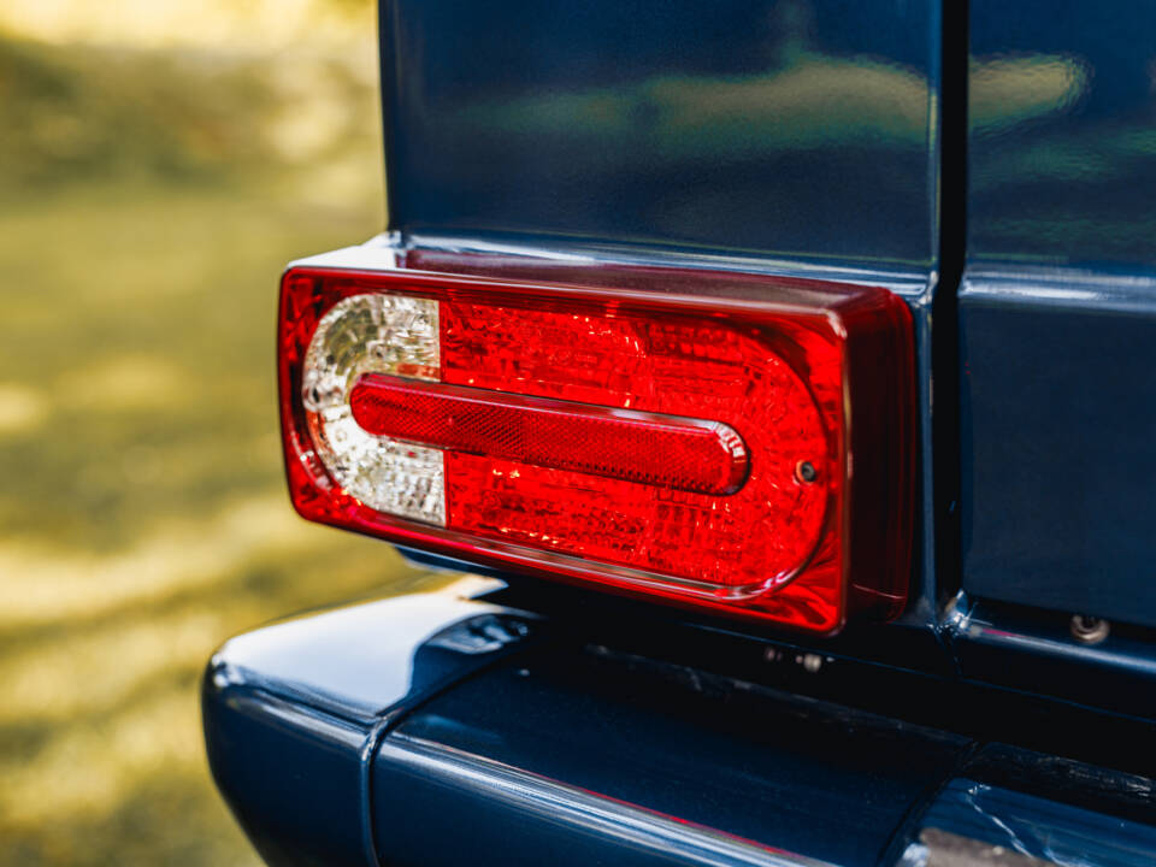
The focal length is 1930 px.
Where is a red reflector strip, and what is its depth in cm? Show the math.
Position in the image: (555, 432)
Endpoints: (349, 400), (747, 465)
Size in the image = sqrt((747 - 349)**2 + (465 - 400)**2) = 403 px
True size ~ 16.7 cm
Depth = focal length * true size / size in the image = 1930 * 16.7 / 403 = 80.0 cm
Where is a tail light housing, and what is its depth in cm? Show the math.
Position in the image: (615, 429)
Endpoints: (283, 381), (909, 472)
Size in the image = sqrt((909 - 283)**2 + (472 - 381)**2) = 633 px
True size ~ 25.8 cm
Depth = focal length * true size / size in the image = 1930 * 25.8 / 633 = 78.7 cm
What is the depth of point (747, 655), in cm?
85.5
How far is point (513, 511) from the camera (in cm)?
83.4
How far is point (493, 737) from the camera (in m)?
0.831
